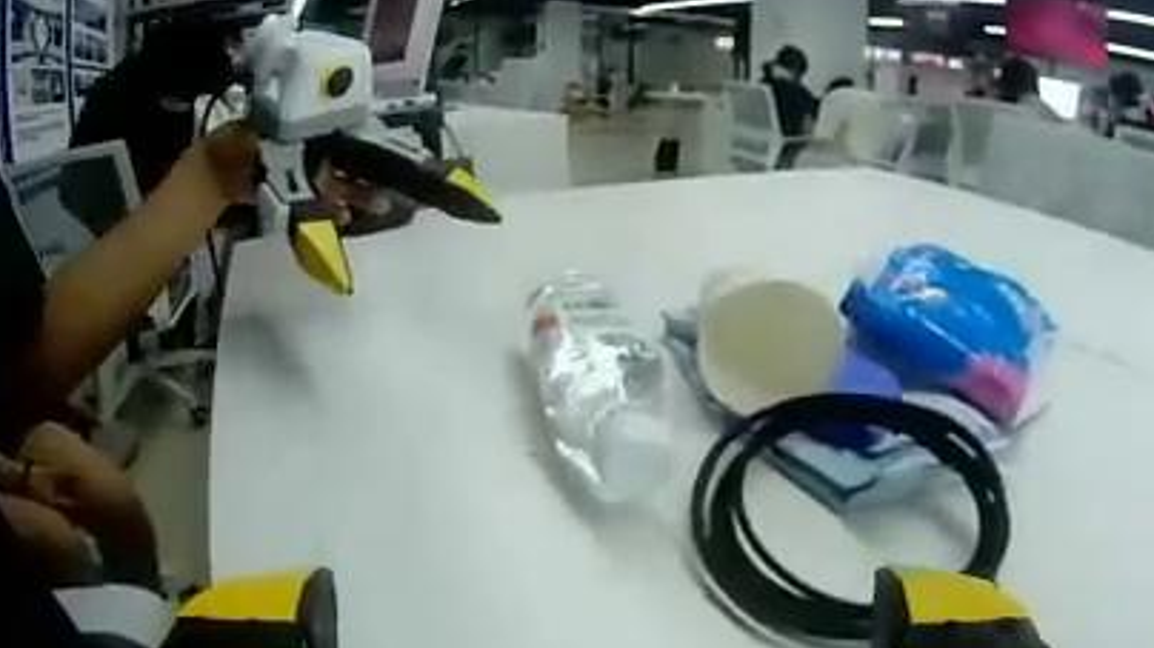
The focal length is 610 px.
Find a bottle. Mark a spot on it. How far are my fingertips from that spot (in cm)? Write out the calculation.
Where the fingertips would meet: at (641, 552), depth ~ 12.8 cm
Bottle: at (598, 369), depth ~ 25.5 cm
Forward = object depth - fingertip depth = 25.5 - 12.8 = 12.7 cm
Right of the fingertips ~ -0.8 cm
Down from the fingertips ~ -2.8 cm
Total distance = sqrt(forward**2 + right**2 + down**2) = sqrt(12.7**2 + (-0.8)**2 + (-2.8)**2) = 13.0 cm
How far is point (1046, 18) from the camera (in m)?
2.232
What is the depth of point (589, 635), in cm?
18.4
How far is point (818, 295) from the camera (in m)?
0.265
